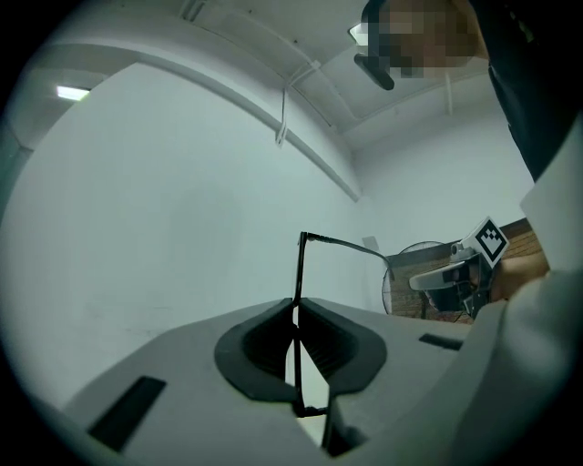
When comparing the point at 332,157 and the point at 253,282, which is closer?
the point at 253,282

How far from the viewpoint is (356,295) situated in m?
1.083

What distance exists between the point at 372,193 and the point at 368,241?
0.693m

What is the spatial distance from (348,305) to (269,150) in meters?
1.207

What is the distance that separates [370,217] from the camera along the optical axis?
62.21 inches

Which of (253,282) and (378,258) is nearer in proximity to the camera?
(253,282)

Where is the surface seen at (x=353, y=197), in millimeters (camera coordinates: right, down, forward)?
(758, -429, 1594)

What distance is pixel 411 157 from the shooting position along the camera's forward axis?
1351 millimetres

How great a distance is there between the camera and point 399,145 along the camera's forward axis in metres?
1.491

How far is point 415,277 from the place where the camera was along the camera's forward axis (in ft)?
4.056

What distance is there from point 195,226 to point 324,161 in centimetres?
112.0

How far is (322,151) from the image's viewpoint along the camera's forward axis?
1167mm

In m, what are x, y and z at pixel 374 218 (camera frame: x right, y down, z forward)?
(1.034, -0.160, 1.579)

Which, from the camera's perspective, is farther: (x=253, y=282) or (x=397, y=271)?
(x=397, y=271)

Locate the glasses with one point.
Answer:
[298,272]

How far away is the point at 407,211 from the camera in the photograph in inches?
51.47

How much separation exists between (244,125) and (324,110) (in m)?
1.610

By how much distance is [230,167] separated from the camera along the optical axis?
0.525 metres
